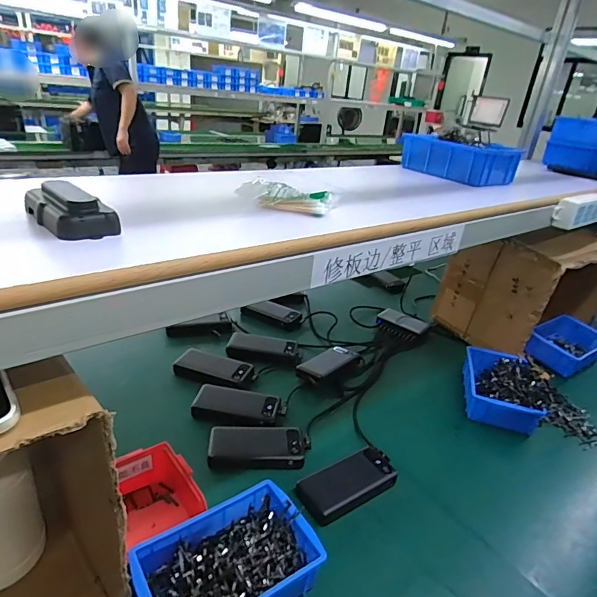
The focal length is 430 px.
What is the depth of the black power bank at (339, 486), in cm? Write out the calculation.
Edges: (304, 508), (389, 459)
Real span ≈ 15.4 cm
Span in pixels = √((389 - 304)² + (508 - 459)²) = 98 px
Depth = focal length × real span / span in pixels = 430 × 15.4 / 98 = 67.6 cm
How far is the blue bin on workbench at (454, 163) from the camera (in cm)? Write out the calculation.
Edges: (401, 152), (517, 170)
Real span ≈ 23.5 cm
Span in pixels = √((517 - 401)² + (170 - 152)²) = 117 px
Depth = focal length × real span / span in pixels = 430 × 23.5 / 117 = 86.4 cm
